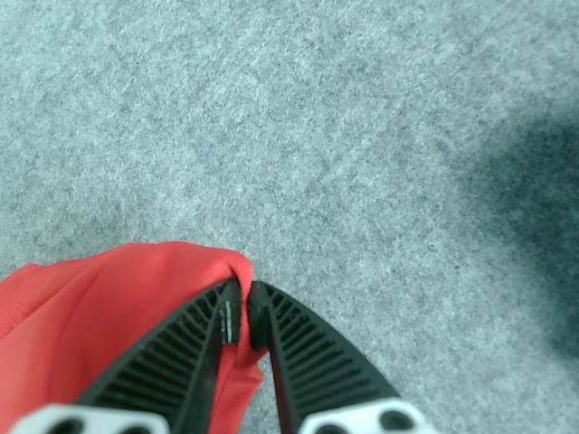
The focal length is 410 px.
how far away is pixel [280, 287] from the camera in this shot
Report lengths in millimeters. 172
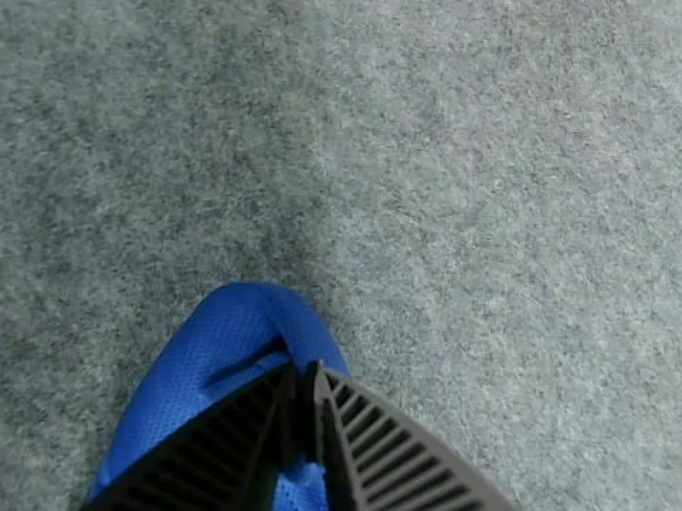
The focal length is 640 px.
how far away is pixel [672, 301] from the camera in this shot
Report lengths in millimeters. 293
